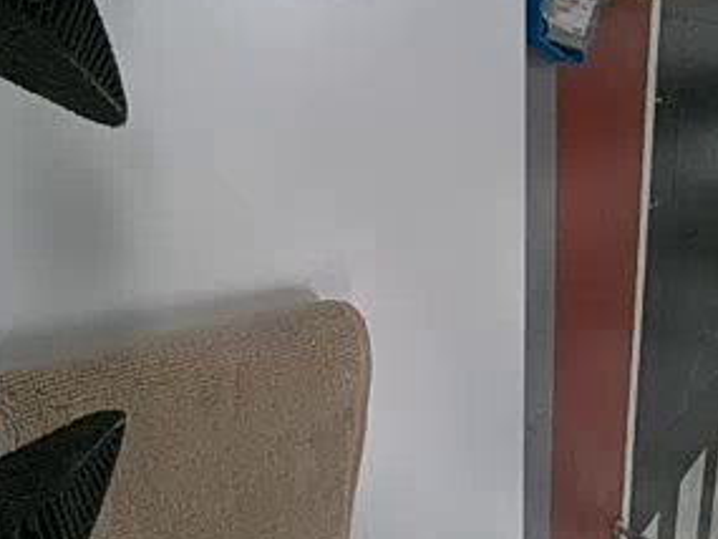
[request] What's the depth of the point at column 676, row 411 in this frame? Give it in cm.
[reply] 357.8 centimetres.
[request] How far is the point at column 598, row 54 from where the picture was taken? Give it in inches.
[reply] 87.5 inches.
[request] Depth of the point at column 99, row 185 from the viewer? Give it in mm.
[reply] 231 millimetres.
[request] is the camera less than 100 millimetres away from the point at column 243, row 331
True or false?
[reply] False.
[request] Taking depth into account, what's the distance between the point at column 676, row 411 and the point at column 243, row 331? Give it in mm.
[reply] 4022 millimetres.
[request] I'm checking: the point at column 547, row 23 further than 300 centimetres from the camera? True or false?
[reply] False.
